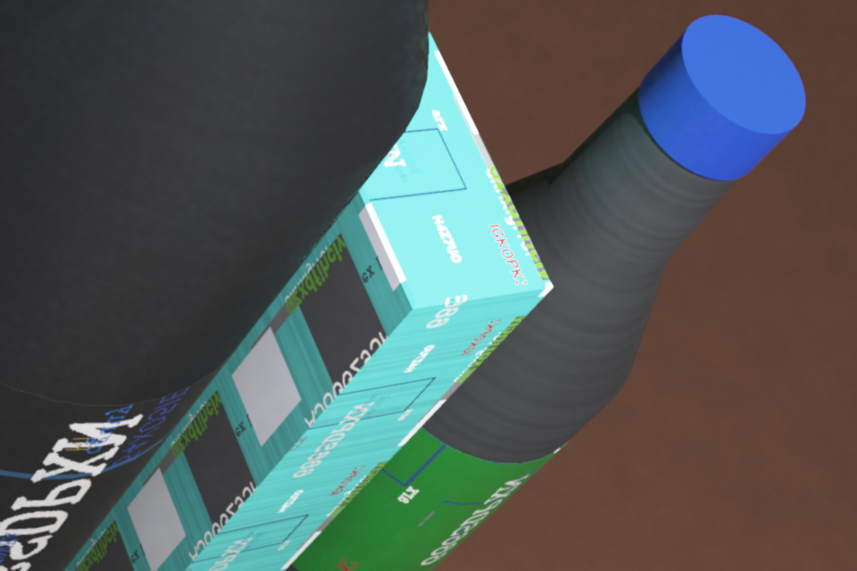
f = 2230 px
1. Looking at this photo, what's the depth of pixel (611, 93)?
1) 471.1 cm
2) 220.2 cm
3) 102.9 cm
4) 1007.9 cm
2
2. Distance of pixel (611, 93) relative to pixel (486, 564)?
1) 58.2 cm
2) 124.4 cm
1
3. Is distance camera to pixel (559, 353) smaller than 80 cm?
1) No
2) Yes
2
